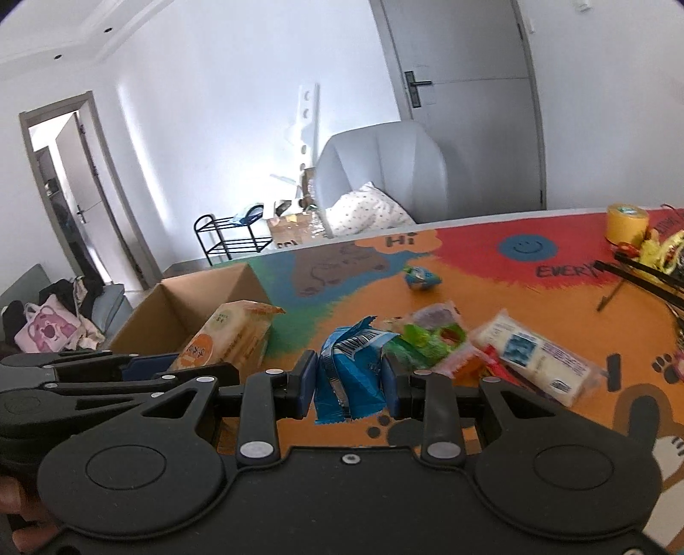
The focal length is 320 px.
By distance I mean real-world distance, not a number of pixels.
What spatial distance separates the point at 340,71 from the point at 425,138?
1089 millimetres

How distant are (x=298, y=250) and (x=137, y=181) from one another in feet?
8.633

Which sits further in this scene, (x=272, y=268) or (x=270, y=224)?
(x=270, y=224)

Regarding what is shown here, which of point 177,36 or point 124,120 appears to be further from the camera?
point 124,120

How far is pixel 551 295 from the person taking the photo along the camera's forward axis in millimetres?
338

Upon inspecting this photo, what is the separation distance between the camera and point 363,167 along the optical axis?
1.107 m

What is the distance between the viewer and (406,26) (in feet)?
4.598

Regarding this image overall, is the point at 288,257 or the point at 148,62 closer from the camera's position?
the point at 288,257

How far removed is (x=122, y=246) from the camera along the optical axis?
2482 mm

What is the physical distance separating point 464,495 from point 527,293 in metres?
0.371

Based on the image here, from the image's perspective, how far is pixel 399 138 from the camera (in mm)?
1039

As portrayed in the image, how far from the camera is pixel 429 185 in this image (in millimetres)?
1010

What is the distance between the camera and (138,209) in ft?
7.889

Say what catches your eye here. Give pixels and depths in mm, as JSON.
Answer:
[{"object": "box", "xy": [192, 299], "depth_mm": 411}, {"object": "colourful painted cover", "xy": [491, 273], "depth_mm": 410}, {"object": "white long packet", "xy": [538, 358], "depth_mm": 240}, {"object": "small blue packet", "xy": [420, 277], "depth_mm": 399}, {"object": "green packet", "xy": [422, 341], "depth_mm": 298}, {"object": "blue snack packet", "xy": [351, 375], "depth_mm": 125}]

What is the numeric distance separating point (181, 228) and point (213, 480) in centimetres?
298.2

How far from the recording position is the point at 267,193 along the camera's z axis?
86.46 inches

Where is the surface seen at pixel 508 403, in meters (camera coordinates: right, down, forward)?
(0.044, 0.034, 0.078)

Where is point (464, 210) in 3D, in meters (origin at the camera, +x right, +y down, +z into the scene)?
(0.743, -0.473, 1.992)
